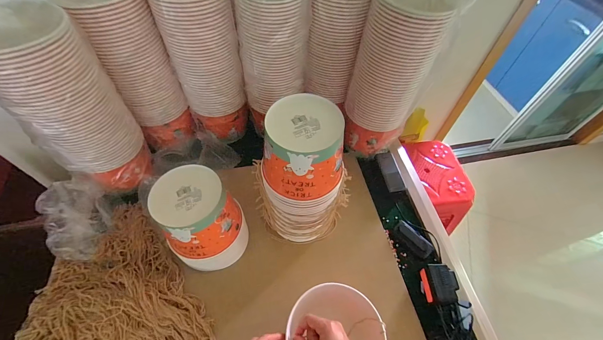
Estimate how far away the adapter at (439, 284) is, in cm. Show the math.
Endpoints: (439, 263), (439, 304)
True span: about 8.9 cm
Span in pixels = 304 - 263 = 41 px
Focal length: about 270 px
Distance = focal length * true span / span in pixels = 270 * 8.9 / 41 = 58.6 cm
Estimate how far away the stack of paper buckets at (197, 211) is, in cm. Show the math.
Endpoints: (170, 169), (229, 266)
True span: about 23.7 cm
Span in pixels = sqrt((229 - 170)^2 + (266 - 169)^2) = 114 px
Distance = focal length * true span / span in pixels = 270 * 23.7 / 114 = 56.1 cm
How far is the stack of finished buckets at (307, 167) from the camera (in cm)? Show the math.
Endpoints: (297, 93), (304, 242)
True span: about 31.1 cm
Span in pixels = sqrt((304 - 297)^2 + (242 - 93)^2) = 149 px
Distance = focal length * true span / span in pixels = 270 * 31.1 / 149 = 56.4 cm
